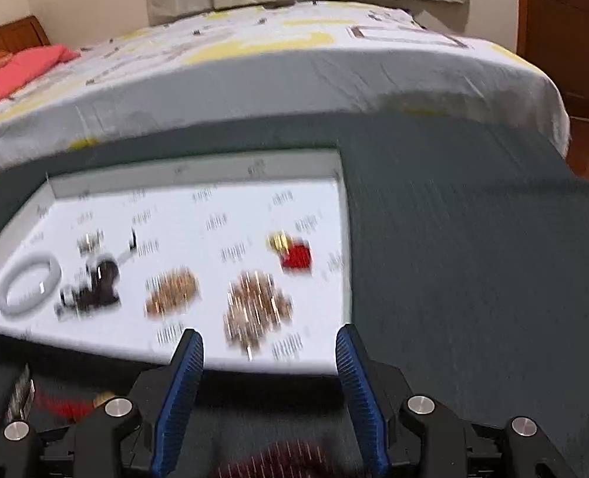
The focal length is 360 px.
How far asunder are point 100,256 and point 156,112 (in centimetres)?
34.6

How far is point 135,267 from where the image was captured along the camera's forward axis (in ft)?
0.837

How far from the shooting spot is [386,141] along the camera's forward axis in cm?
39.5

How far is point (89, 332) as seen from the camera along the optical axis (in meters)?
0.209

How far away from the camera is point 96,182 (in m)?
0.341

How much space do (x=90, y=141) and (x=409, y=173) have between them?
21.02 inches

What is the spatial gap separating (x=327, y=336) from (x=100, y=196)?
0.289m

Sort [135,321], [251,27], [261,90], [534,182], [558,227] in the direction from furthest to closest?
[251,27] > [261,90] > [534,182] > [558,227] > [135,321]

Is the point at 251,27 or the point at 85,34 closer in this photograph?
the point at 251,27

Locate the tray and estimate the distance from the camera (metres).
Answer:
[201, 169], 0.324 metres

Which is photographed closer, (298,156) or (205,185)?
(298,156)

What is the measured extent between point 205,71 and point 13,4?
214.9cm

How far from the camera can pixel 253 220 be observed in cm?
28.4

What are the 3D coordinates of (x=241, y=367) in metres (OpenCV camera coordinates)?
(-0.022, 0.055, 0.147)

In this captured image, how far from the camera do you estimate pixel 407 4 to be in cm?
151.2

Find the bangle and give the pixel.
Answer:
(29,292)

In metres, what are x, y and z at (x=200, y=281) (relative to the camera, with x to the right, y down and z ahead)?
(-0.064, 0.029, 0.238)

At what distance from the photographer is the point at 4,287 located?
24.0cm

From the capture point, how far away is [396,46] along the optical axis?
468 mm
